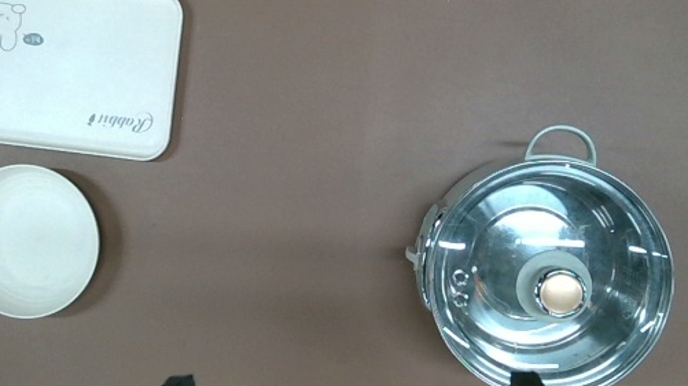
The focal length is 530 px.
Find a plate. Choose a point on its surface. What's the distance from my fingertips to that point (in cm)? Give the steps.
Where the fingertips would meet: pixel (354, 382), depth ≈ 16.4 cm
Plate: pixel (24, 235), depth ≈ 69.3 cm
Forward = object depth - fingertip depth = 69.3 - 16.4 = 52.9 cm
Right of the fingertips ≈ -47.0 cm
Down from the fingertips ≈ 0.2 cm
Straight-line distance = sqrt(forward^2 + right^2 + down^2) = sqrt(52.9^2 + (-47.0)^2 + 0.2^2) = 70.8 cm
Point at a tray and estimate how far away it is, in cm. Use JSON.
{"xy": [63, 63], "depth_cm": 68.4}
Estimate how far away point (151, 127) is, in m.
0.679
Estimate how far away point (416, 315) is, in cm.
66.5
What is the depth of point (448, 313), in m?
0.536
